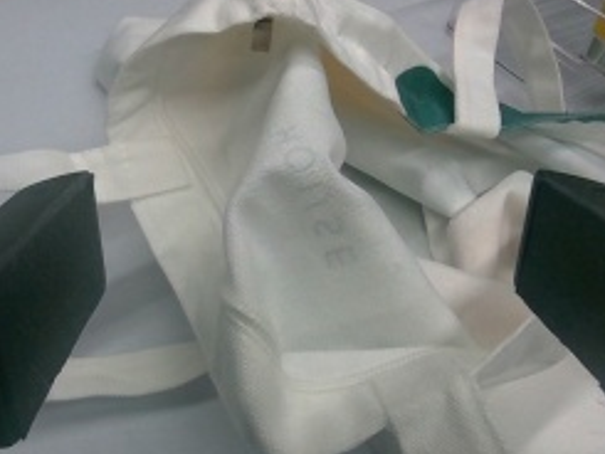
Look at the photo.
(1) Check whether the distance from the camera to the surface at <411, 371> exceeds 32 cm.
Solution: No.
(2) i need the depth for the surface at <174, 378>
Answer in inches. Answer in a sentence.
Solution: The range from the camera to the surface at <174, 378> is 8.3 in.
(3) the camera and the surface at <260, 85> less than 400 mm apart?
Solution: Yes.
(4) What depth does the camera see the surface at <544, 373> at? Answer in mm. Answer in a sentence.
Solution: Measured from the camera, the surface at <544, 373> is 187 mm away.
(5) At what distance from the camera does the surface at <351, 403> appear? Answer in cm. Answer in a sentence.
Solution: In camera coordinates, the surface at <351, 403> has a depth of 14.8 cm.
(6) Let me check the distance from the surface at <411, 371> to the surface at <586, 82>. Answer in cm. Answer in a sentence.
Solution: The estimated distance from the surface at <586, 82> to the surface at <411, 371> is 29.9 cm.
